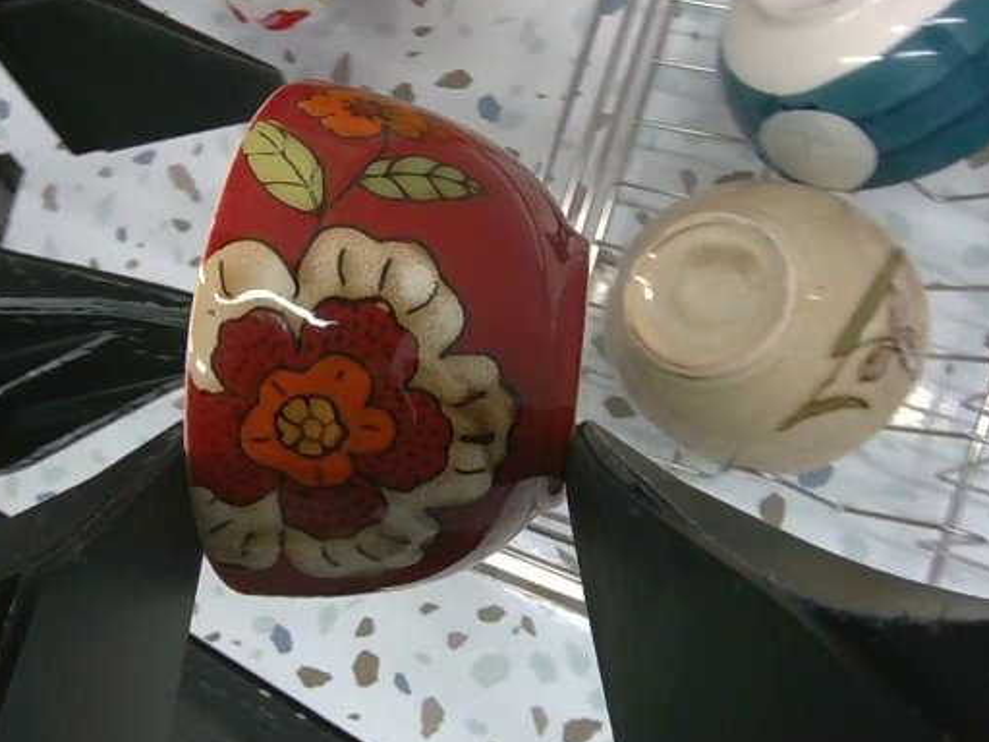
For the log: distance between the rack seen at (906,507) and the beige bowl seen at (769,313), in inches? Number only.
6.3
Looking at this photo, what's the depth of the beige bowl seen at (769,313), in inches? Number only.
9.7
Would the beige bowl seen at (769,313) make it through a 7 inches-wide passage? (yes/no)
yes
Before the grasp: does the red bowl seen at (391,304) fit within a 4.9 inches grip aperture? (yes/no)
yes
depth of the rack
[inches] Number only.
13.1
